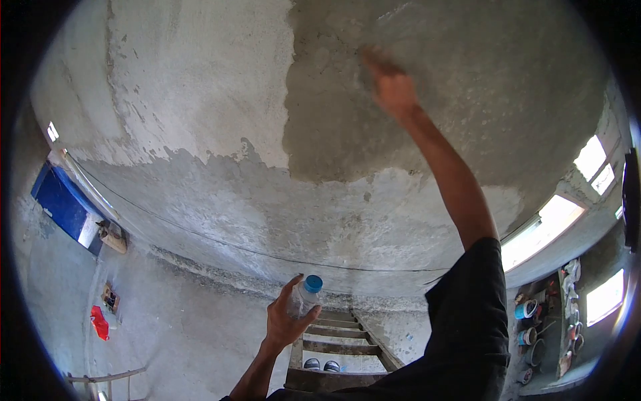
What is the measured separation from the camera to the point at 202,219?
108.0cm

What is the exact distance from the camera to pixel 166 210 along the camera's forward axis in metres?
1.106

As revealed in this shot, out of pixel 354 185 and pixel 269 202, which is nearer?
pixel 354 185

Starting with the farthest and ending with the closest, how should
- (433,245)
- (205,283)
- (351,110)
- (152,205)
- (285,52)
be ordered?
(205,283) → (152,205) → (433,245) → (351,110) → (285,52)

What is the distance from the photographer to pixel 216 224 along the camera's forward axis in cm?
109.1

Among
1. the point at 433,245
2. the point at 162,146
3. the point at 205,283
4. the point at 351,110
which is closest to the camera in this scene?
the point at 351,110

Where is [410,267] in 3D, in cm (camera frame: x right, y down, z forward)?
(56.3, 43.8, 121.5)

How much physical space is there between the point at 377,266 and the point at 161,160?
4.345ft

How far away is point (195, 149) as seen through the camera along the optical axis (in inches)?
23.61

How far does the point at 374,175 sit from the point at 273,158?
31.1 centimetres

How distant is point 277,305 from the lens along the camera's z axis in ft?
1.162

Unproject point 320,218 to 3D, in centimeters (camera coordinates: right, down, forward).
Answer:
(-1.5, 7.7, 85.5)

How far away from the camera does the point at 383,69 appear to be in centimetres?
31.5

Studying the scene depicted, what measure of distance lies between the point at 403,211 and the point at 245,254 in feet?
3.815

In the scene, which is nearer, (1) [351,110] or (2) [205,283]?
(1) [351,110]

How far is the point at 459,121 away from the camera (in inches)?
15.81

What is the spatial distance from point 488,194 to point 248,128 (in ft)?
2.782

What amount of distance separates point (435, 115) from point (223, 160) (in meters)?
0.649

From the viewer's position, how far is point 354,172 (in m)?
0.617

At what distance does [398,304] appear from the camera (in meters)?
2.136

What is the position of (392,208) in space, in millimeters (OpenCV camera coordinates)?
(261, 31, 750)

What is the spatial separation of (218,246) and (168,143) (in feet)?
3.325

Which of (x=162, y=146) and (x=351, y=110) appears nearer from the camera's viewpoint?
(x=351, y=110)
